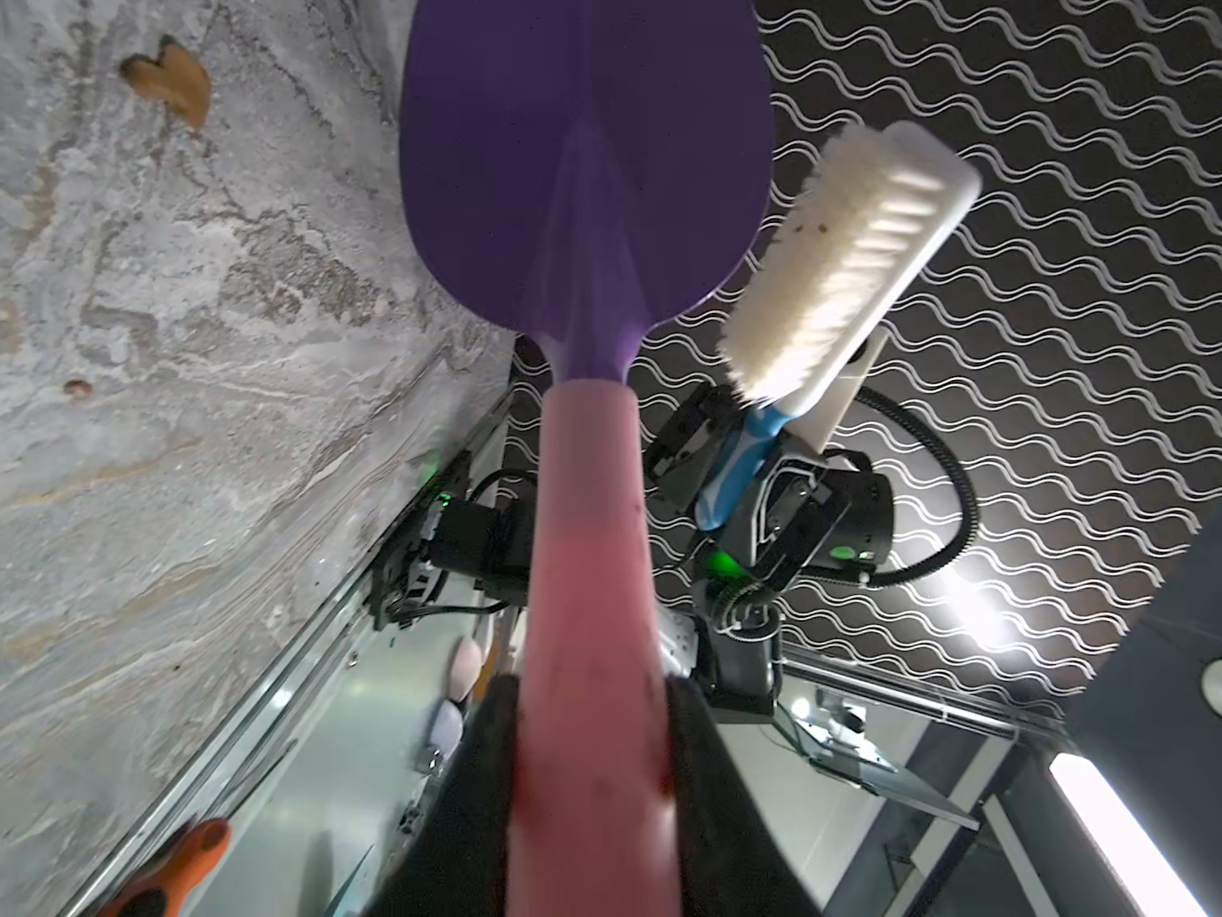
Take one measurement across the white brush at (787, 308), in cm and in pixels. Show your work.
Actual size ≈ 3.8 cm
Edge pixels: (751, 280), (849, 357)
Size in the image = √((849 − 751)² + (357 − 280)²) = 125 px
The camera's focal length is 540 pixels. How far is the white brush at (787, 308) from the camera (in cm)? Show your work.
Depth = focal length × actual size ÷ size in the image = 540 × 3.8 ÷ 125 = 16.4 cm
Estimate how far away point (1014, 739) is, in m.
0.815
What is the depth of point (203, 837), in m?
0.261
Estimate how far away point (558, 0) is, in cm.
11.0
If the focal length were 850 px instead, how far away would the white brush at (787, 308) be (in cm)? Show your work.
Depth = focal length × actual size ÷ size in the image = 850 × 3.8 ÷ 125 = 25.8 cm
